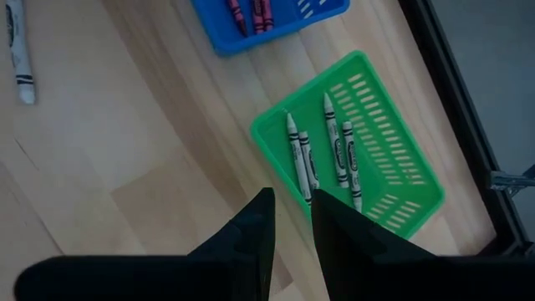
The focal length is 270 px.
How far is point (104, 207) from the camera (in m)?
0.21
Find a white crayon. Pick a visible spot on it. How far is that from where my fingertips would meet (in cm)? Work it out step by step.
Where the fingertips would meet: pixel (295, 198), depth: about 10.9 cm
White crayon: pixel (328, 104), depth: about 25.6 cm
Ahead = object depth - fingertip depth = 25.6 - 10.9 = 14.7 cm
Right of the fingertips: about 4.5 cm
Down from the fingertips: about -6.3 cm
Straight-line distance = sqrt(ahead^2 + right^2 + down^2) = sqrt(14.7^2 + 4.5^2 + (-6.3)^2) = 16.6 cm
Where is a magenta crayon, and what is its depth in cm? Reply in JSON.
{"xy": [242, 19], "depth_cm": 23.3}
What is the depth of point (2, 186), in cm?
18.8
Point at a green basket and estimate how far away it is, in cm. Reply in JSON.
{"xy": [402, 189], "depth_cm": 26.3}
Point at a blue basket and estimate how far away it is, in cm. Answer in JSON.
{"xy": [296, 12], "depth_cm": 25.3}
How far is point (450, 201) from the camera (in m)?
0.32
